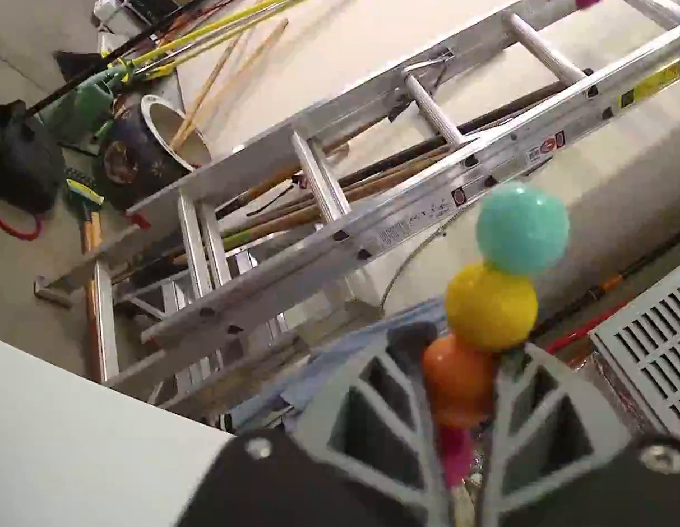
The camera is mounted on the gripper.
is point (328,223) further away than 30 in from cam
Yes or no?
yes
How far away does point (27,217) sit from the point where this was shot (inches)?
about 63.5 in
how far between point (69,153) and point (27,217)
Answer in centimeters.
about 40.1 cm
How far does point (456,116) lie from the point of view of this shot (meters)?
about 1.584 m
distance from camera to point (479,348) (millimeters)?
about 99 mm
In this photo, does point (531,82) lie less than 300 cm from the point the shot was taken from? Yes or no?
yes
